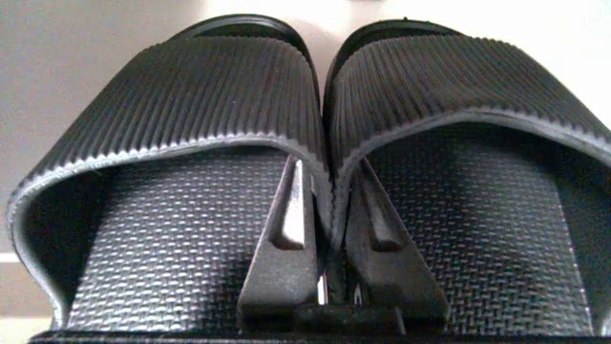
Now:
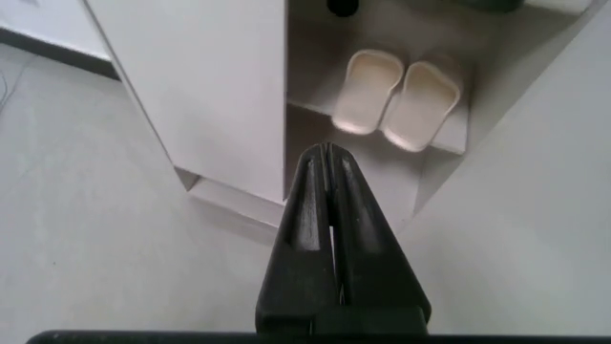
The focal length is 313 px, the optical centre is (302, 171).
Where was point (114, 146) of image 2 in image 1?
out of view
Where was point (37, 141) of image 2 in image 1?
out of view
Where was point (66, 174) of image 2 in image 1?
out of view
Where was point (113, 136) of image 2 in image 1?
out of view
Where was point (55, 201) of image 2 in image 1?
out of view
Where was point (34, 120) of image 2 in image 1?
out of view
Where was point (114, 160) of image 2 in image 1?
out of view
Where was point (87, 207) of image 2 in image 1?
out of view
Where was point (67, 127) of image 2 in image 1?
out of view
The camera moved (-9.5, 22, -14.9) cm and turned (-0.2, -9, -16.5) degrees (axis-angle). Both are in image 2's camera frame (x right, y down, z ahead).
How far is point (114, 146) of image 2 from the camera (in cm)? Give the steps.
Same point in image 1: out of view, so can't triangulate
Depth ≈ 90.7 cm
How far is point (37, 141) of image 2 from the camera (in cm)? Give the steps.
Same point in image 1: out of view, so can't triangulate
Depth ≈ 91.8 cm
